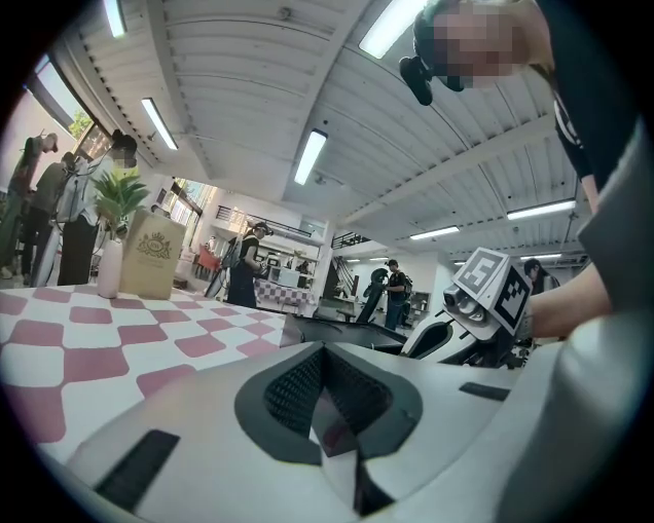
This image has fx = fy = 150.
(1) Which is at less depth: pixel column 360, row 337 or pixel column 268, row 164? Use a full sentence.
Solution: Of pixel column 360, row 337 and pixel column 268, row 164, the one in front from the camera's view is pixel column 360, row 337.
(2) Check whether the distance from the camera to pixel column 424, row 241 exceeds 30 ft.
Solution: no
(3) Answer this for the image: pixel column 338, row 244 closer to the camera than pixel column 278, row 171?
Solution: no
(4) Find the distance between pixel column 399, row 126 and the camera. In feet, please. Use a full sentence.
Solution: The depth of pixel column 399, row 126 is 4.8 ft.
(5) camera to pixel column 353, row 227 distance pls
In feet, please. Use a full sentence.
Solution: Looking through the camera, pixel column 353, row 227 is about 15.1 ft away.
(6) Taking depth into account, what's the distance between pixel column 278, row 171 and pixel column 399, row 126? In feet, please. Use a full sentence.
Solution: In the real scene, pixel column 278, row 171 and pixel column 399, row 126 are separated by 7.6 ft, point to point.
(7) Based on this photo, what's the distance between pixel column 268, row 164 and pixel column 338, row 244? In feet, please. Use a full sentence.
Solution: The distance separating pixel column 268, row 164 and pixel column 338, row 244 is roughly 11.8 ft.
